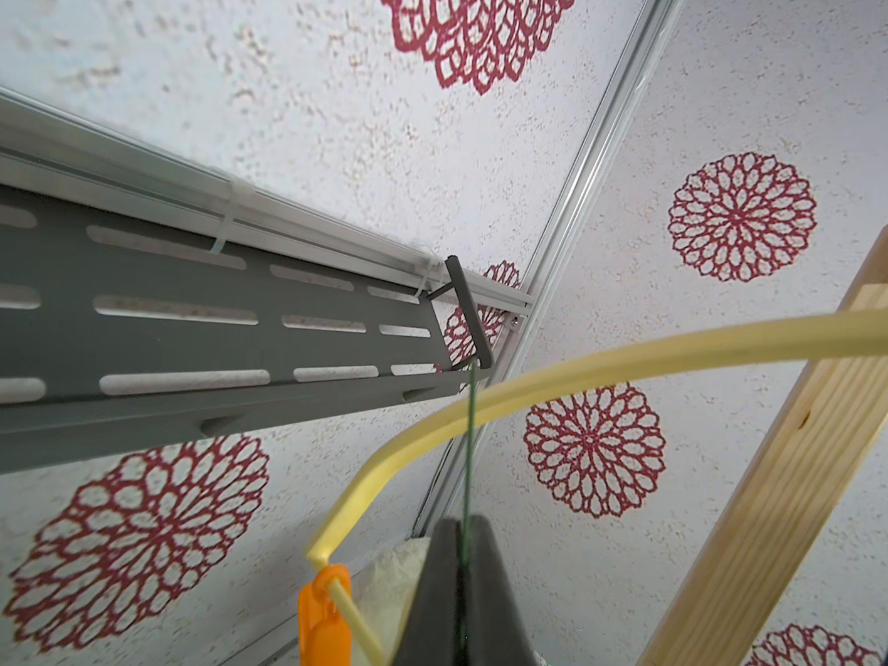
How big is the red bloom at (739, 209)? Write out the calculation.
True size: about 16.4 cm
Endpoints: (724, 157), (759, 276)
Apparent size = sqrt((759 - 724)^2 + (276 - 157)^2) = 124 px
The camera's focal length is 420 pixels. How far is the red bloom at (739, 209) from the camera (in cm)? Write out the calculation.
Distance = focal length * true size / apparent size = 420 * 16.4 / 124 = 55.5 cm
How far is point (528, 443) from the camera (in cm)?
68.2
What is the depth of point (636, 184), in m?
0.64
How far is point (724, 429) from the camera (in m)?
0.56
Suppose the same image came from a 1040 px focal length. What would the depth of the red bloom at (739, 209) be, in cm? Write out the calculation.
Distance = focal length * true size / apparent size = 1040 * 16.4 / 124 = 137.5 cm
